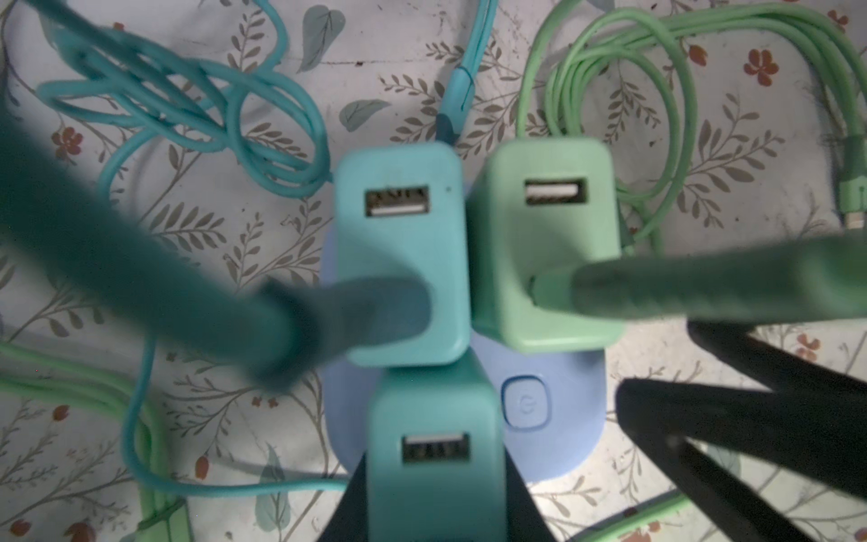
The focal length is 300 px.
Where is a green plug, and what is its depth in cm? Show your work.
Position in the image: (544, 244)
Opposite edges: (539, 139), (549, 352)
Apparent size = √((549 - 539)² + (352 - 139)²) = 213 px
True size ≈ 3.9 cm
Depth = focal length · true size / apparent size = 300 · 3.9 / 213 = 5.5 cm
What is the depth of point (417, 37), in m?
0.14
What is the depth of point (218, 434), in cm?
12.7
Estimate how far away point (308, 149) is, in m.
0.14
